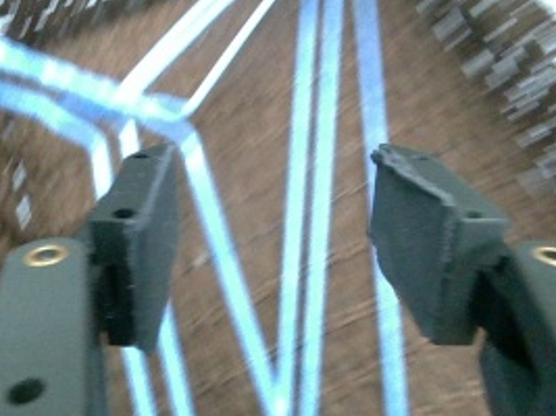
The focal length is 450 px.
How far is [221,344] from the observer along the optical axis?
0.20 metres

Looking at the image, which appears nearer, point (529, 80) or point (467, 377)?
point (467, 377)

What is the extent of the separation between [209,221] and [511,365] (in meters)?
0.17

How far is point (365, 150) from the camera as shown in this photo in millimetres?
238

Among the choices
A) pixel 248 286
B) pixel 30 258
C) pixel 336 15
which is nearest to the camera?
pixel 30 258

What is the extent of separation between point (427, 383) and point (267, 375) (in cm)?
6.7

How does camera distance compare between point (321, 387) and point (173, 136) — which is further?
point (173, 136)

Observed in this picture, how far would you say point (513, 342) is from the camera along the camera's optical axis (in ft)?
0.25

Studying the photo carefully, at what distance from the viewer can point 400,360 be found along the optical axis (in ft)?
0.64

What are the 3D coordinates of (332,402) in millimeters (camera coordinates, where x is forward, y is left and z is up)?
(188, -22, -81)

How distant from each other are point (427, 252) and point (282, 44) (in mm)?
206

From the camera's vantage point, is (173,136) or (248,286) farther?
(173,136)

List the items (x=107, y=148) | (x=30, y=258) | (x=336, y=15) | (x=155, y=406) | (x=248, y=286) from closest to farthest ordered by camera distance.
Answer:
(x=30, y=258) < (x=155, y=406) < (x=248, y=286) < (x=107, y=148) < (x=336, y=15)

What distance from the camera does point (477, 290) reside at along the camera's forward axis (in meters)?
0.09

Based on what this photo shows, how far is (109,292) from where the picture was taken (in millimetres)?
80

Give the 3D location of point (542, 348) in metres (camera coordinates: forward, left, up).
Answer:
(0.064, -0.036, -0.019)

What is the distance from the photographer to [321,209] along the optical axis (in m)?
0.23

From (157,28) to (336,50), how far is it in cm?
10.9

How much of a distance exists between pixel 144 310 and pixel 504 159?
20.9cm

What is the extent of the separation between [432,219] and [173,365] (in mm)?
145

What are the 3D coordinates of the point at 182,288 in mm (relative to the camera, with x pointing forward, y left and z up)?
(208, 45, -38)

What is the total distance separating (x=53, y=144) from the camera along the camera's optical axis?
240mm

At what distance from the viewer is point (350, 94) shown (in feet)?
0.83
